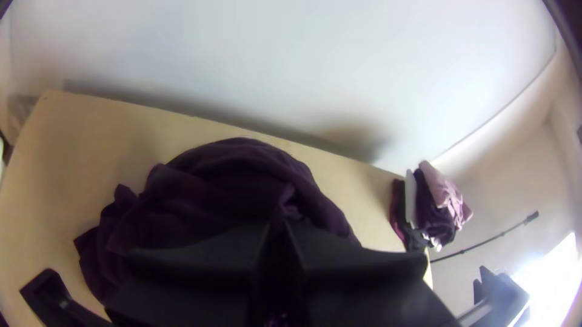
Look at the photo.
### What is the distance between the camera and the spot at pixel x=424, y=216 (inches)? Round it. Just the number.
19

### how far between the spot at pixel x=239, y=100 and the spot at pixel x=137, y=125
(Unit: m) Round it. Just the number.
0.27

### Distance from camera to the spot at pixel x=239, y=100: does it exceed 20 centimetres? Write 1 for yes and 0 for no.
1

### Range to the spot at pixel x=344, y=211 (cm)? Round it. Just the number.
48

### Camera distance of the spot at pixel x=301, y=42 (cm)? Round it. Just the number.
38

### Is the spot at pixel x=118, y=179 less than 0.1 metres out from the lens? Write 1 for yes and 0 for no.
0

